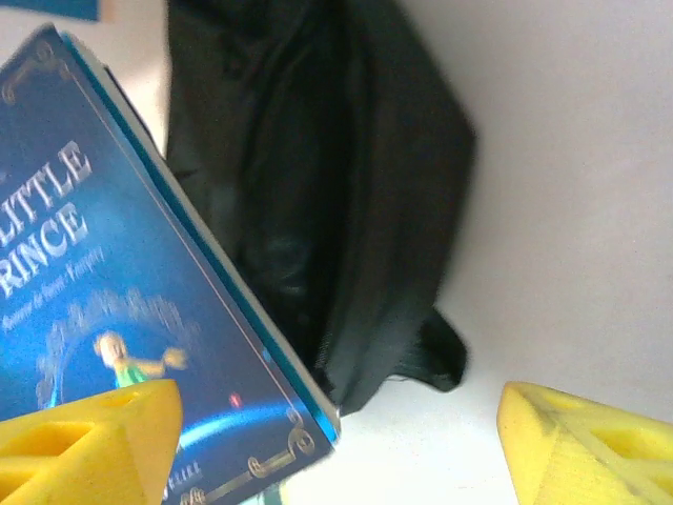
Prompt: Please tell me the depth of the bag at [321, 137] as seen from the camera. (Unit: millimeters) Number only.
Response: 244

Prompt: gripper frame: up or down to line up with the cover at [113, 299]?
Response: down

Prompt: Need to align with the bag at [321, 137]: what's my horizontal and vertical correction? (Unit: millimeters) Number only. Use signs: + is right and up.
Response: (-11, 23)

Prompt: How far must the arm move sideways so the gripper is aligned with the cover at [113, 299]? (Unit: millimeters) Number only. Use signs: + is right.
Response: -96

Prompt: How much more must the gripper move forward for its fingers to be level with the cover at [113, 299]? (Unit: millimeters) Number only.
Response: 77

